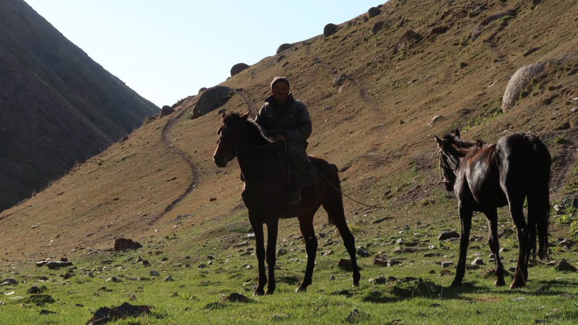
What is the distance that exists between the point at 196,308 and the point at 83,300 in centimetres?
413

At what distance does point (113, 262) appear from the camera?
20.4 m

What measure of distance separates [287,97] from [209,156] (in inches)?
1552

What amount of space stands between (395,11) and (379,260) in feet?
233

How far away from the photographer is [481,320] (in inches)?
261

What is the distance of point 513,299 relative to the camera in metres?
7.96

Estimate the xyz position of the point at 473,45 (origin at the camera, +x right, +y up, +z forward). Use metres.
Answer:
(16.53, 10.54, 49.94)

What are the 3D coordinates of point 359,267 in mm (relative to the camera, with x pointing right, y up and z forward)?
(1770, -2640, 13998)

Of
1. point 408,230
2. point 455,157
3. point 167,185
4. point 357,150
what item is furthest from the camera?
point 167,185

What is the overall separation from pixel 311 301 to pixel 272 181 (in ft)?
9.00

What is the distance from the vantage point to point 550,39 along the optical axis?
132 ft

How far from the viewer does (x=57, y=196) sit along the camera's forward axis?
51483mm

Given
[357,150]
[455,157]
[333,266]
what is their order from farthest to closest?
[357,150], [333,266], [455,157]

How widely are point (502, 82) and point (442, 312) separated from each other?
30243mm

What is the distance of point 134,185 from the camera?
152ft

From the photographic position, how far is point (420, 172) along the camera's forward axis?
24.1 meters

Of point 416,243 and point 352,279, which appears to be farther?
point 416,243

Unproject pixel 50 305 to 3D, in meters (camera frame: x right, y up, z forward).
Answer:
(-4.56, -2.73, 10.58)

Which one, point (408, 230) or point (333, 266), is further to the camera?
point (408, 230)

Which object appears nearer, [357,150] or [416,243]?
[416,243]

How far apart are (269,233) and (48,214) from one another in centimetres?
3818

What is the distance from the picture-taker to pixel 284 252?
706 inches

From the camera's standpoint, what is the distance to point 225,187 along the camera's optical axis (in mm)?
37297
